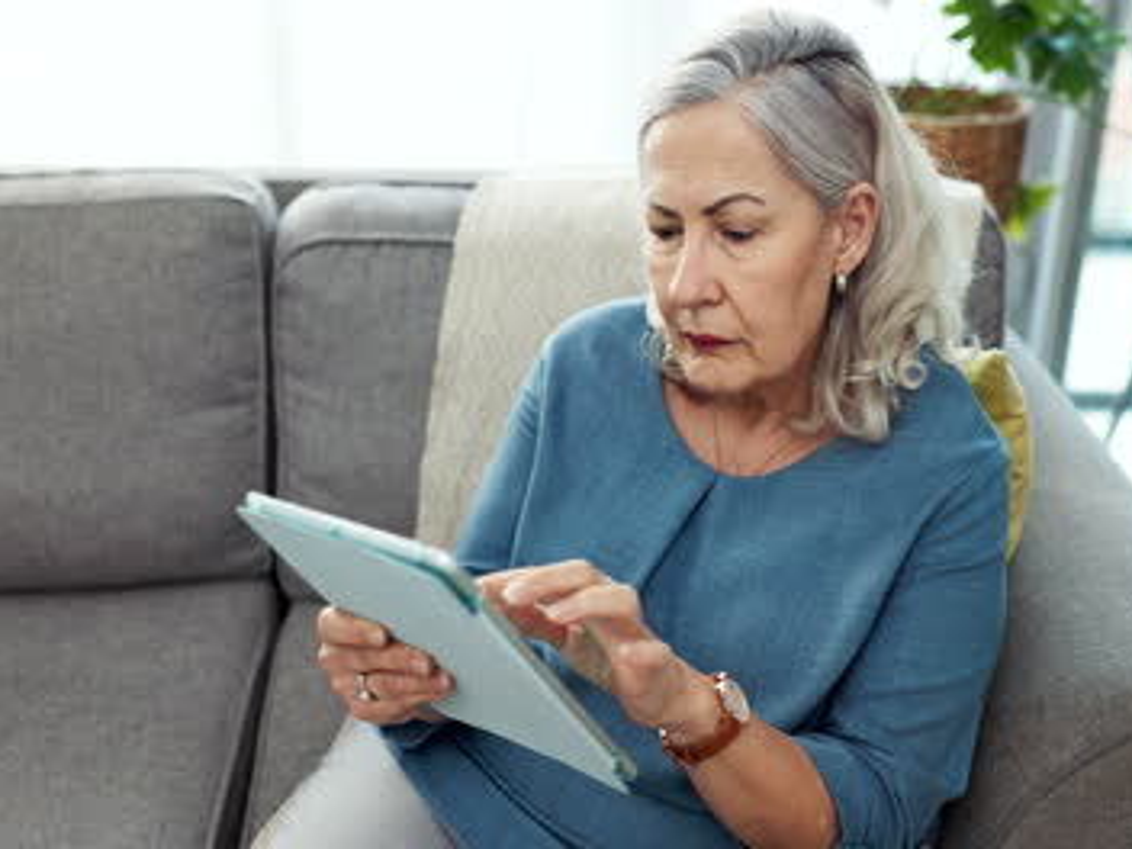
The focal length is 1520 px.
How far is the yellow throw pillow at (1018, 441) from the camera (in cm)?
132.8
